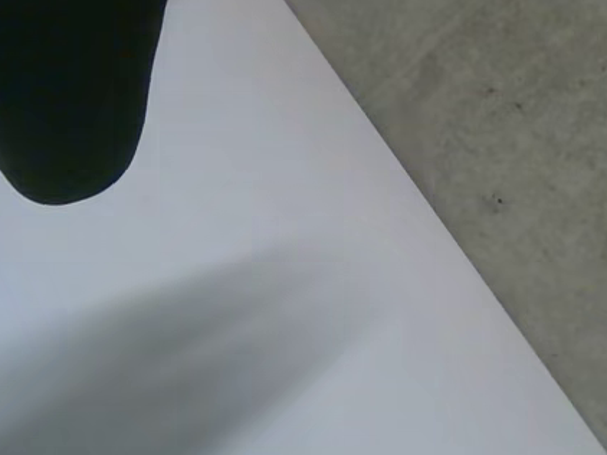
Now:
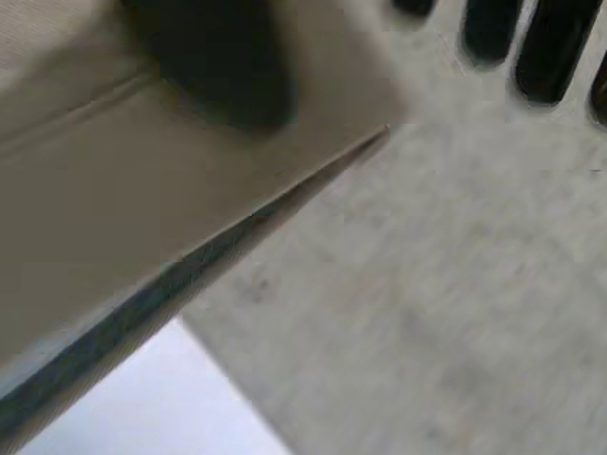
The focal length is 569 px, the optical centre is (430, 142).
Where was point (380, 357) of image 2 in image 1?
[586, 266]
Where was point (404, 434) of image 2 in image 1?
[600, 324]
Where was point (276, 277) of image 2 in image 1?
[510, 196]
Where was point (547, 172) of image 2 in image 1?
out of view
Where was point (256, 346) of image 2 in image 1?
[493, 244]
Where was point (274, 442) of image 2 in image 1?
[502, 313]
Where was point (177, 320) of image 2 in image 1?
[438, 219]
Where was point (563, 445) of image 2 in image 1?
out of view
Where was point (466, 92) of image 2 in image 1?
out of view
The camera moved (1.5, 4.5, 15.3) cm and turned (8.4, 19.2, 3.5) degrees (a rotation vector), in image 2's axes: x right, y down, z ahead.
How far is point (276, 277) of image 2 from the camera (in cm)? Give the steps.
Same point in image 1: (510, 196)
Lens distortion: small
Without the rotation = (510, 196) rotated by (-8.4, -19.2, -3.5) degrees = (323, 284)
Disparity in x = 323 - 276 = 47 px
Pixels from centre = 323 - 430 = -107 px
Depth = (focal length * move right - pixels from centre * move ahead) / disparity = (569 * 1.5 - (-107) * 15.3) / 47 = (853.5 - (-1637.1)) / 47 = 2490.6 / 47 = 53.0 cm
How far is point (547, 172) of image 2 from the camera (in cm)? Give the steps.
Same point in image 1: out of view, so can't triangulate
Depth: about 51.2 cm
